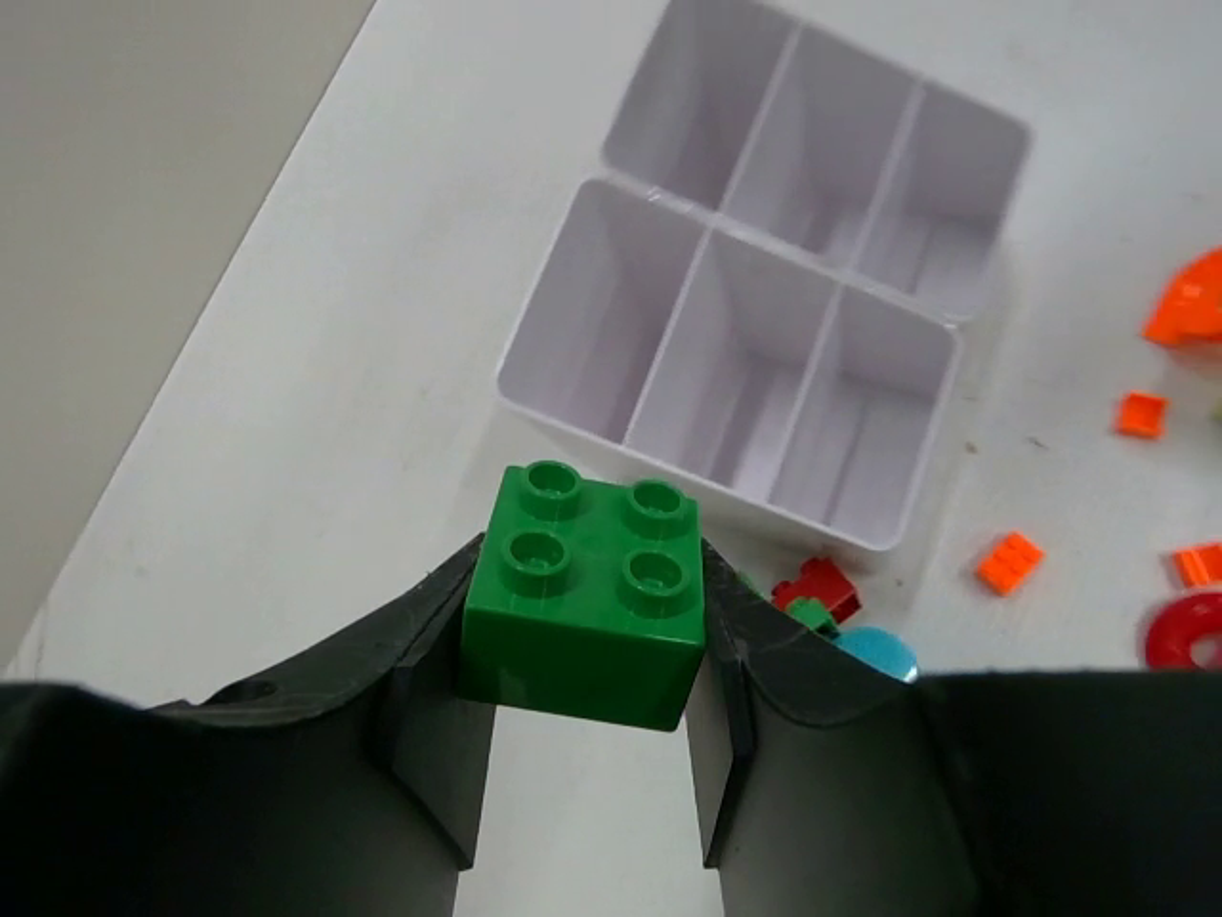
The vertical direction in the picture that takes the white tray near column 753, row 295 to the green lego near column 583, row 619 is down.
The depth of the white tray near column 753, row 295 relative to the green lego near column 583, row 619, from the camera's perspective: farther.
